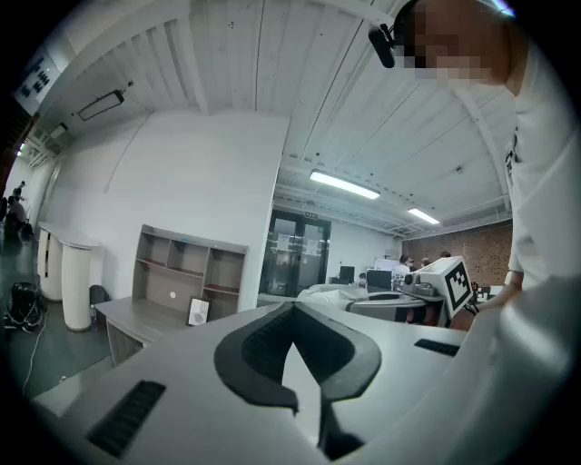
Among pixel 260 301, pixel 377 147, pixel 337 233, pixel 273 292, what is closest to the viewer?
pixel 377 147

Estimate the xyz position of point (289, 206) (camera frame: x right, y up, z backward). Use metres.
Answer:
(-0.034, 0.701, -3.602)

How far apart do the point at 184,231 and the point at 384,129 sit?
7.776 feet

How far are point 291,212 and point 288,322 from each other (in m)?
4.031

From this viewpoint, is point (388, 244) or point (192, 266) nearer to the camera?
point (192, 266)

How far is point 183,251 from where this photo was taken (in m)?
0.908

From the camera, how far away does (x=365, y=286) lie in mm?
2343

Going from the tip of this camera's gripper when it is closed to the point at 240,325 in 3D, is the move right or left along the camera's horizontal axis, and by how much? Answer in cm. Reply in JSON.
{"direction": "left", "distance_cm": 3.7}

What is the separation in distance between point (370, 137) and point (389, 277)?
2.063 meters

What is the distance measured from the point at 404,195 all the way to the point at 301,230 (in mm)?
2773

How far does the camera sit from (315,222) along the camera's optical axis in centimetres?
412.3

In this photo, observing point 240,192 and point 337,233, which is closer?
point 240,192

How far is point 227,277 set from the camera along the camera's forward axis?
3.120ft

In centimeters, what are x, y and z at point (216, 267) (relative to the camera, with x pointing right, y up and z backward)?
(-55.8, -26.2, -94.6)

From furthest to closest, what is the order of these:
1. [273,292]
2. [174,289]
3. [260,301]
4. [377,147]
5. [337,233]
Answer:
[337,233], [273,292], [260,301], [377,147], [174,289]

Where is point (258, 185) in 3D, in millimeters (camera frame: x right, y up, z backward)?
(-279, 411, -1139)

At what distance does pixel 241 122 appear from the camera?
124.5cm

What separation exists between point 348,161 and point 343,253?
9.218 feet

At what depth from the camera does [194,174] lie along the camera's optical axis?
104.2cm

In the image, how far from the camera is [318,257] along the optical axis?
3.939 metres

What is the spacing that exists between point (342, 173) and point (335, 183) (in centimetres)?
59.0

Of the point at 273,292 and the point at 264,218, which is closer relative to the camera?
the point at 264,218

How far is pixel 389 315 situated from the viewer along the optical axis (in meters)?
0.136

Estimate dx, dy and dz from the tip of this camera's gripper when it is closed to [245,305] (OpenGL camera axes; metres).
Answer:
(-0.348, -0.500, -0.832)

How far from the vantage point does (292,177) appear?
2.652 metres

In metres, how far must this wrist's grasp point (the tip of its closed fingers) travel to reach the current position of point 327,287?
0.098

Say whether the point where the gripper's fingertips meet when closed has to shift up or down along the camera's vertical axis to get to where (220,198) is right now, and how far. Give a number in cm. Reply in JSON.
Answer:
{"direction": "up", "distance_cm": 34.2}
